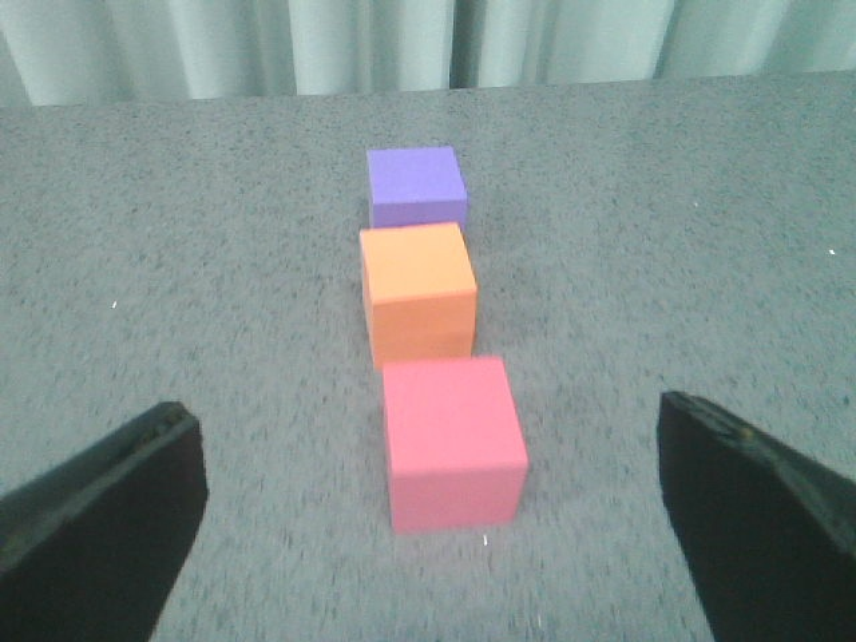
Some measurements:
A robot must accept the correct claim about distance to the camera. Which does it accept: the pinkish-red cube at (456,448) is nearer or the purple cube at (417,187) is nearer?
Answer: The pinkish-red cube is nearer
If the items were numbered upward starting from the bottom of the picture, which of the orange cube at (420,290) or the purple cube at (417,187) gets the smaller number?
Answer: The orange cube
